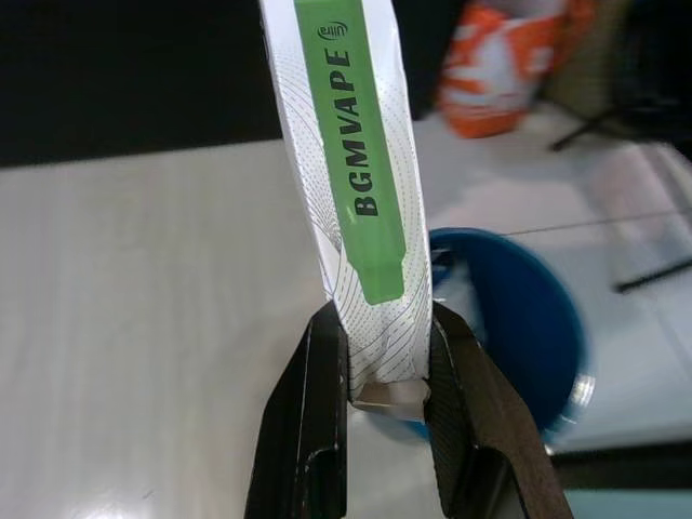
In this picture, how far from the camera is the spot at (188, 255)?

0.803 m

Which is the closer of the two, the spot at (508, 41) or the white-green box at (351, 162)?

the white-green box at (351, 162)

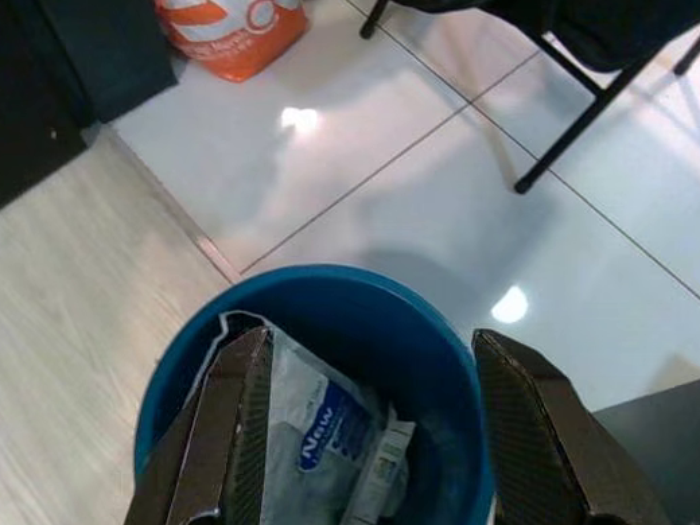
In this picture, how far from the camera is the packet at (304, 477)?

0.534 m

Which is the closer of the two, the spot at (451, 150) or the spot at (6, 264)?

the spot at (6, 264)

